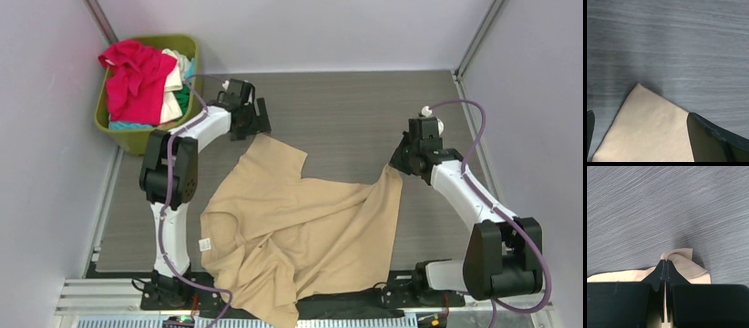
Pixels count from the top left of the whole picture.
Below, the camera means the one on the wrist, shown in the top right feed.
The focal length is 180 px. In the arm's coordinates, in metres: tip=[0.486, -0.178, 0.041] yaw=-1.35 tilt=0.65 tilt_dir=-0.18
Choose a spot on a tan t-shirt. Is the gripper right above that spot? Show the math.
Tan t-shirt: at (645, 157)
Going straight down, the gripper lands at: (635, 106)
Gap right in the image ≈ 0.011 m
Gap up in the image ≈ -0.059 m
Image right, in the arm's axes = (cos(yaw), sin(yaw)) = (cos(-1.35), sin(-1.35)) = (0.219, -0.976)
Image up, in the arm's axes = (-sin(yaw), cos(yaw)) = (0.976, 0.219)
Move = gap right × image right + gap up × image up = 0.011 × (0.219, -0.976) + (-0.059) × (0.976, 0.219) = (-0.055, -0.024) m
New position = tip + move = (0.486, -0.178) + (-0.055, -0.024) = (0.431, -0.202) m
Length of the move = √((-0.055)² + (-0.024)²) = 0.060 m
Lined up (within 0.02 m)? 0.060 ≥ 0.02, so no
